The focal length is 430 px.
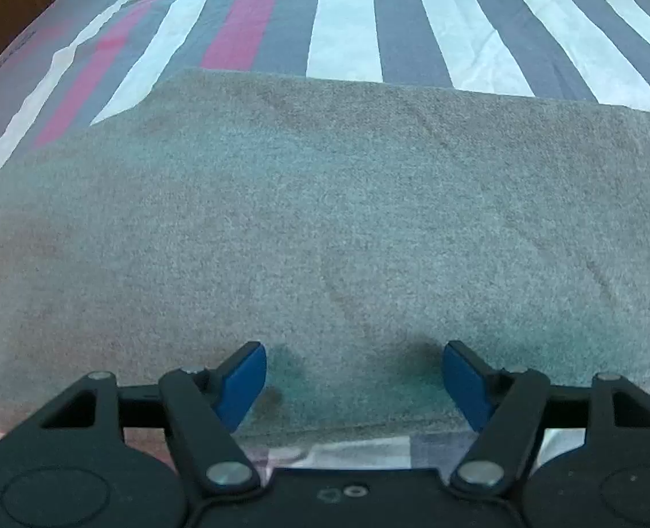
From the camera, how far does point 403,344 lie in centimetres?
16.9

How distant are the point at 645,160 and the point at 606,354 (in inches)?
5.10

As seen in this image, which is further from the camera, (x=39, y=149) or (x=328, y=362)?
(x=39, y=149)

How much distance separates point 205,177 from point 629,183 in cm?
23.8

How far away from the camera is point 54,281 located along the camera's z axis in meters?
0.220

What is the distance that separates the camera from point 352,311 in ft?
0.584

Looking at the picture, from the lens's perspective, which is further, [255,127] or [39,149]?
[39,149]

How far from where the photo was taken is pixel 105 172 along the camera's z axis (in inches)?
10.33

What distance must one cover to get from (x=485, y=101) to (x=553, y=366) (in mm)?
165

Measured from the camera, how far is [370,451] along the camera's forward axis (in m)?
0.155

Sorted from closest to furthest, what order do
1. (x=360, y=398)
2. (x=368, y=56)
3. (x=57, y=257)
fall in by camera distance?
(x=360, y=398) < (x=57, y=257) < (x=368, y=56)

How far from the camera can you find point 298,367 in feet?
0.559

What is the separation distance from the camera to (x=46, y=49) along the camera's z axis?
532 millimetres

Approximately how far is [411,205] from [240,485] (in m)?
0.166

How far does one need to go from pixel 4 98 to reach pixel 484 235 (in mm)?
641

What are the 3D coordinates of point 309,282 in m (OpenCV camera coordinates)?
(-0.007, 0.008, 0.187)

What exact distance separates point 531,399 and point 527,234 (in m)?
0.123

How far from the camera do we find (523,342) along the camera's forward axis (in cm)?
16.2

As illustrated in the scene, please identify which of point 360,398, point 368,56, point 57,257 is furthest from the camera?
point 368,56

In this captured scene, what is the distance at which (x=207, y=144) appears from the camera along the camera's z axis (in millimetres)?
247

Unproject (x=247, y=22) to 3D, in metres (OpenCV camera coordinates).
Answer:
(-0.081, -0.241, 0.378)

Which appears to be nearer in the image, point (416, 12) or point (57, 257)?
point (57, 257)

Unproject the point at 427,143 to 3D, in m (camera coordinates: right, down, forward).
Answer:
(0.055, -0.066, 0.224)
